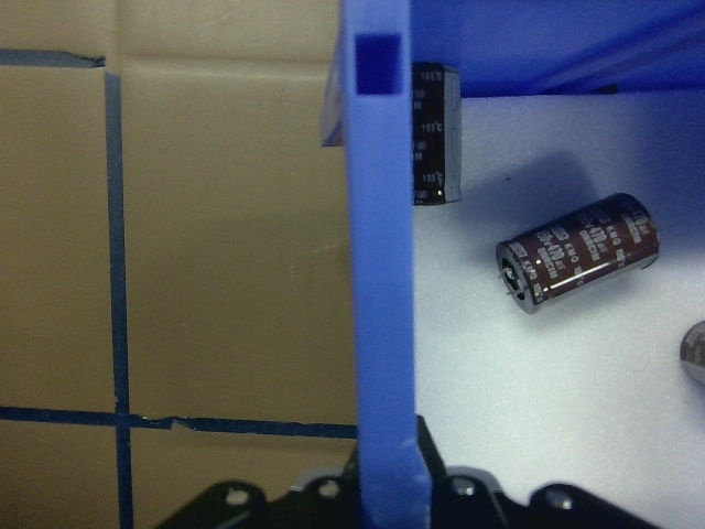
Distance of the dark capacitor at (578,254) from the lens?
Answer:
21.2 centimeters
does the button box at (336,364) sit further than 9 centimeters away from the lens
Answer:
not found
